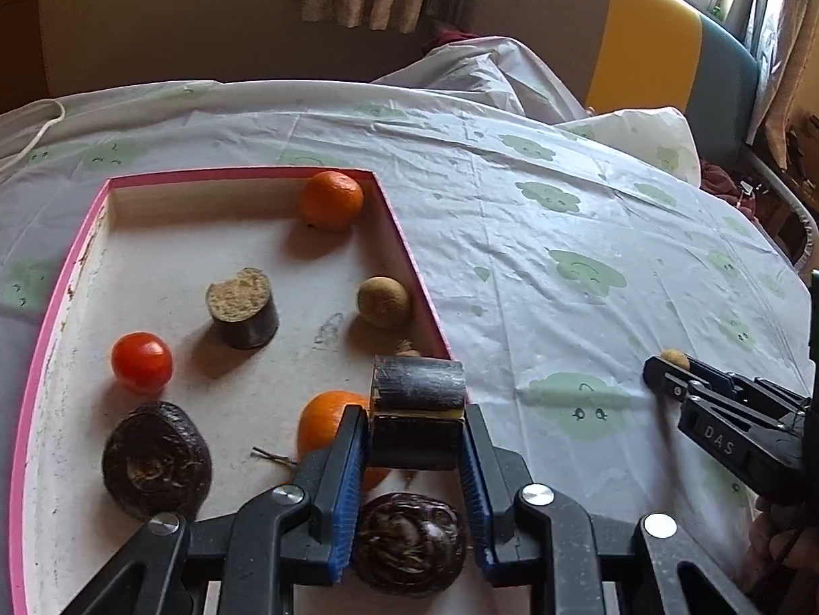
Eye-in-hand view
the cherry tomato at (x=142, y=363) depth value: 146 millimeters
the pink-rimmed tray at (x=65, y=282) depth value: 156 millimeters
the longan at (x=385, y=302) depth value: 204 millimeters
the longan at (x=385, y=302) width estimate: 28 millimeters
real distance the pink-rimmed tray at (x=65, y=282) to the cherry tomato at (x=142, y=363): 74 millimeters
